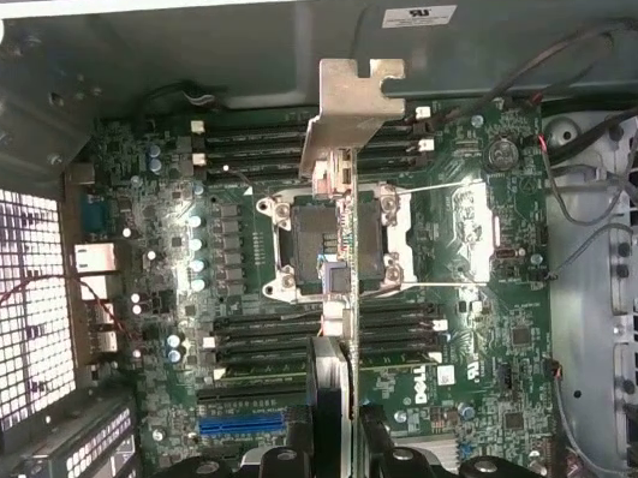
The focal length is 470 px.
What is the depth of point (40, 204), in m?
0.256
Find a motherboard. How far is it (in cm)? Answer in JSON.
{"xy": [228, 249], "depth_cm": 31.0}
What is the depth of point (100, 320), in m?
0.300
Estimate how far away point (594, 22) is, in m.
0.208
